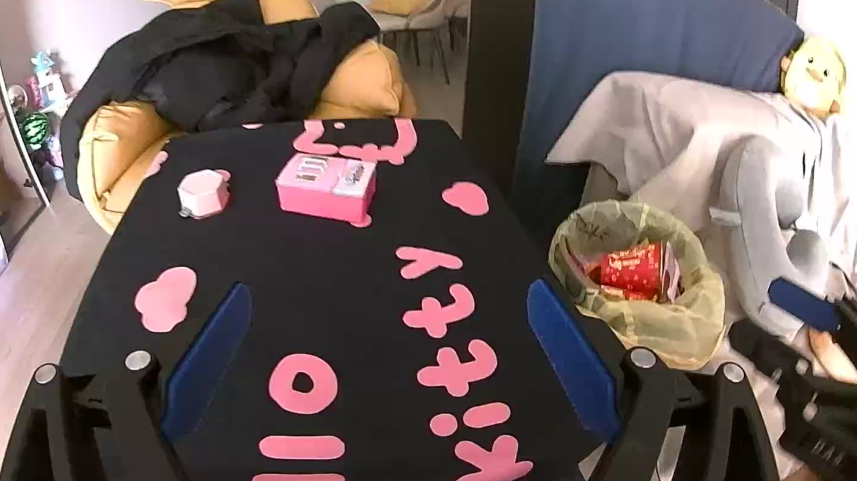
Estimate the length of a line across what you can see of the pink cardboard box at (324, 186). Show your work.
Physical span ≈ 7.6 cm
Endpoints: (320, 216), (329, 158)
Span in pixels = √((329 − 320)² + (216 − 158)²) = 59 px
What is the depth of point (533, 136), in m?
0.665
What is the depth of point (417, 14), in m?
2.091
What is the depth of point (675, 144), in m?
0.415
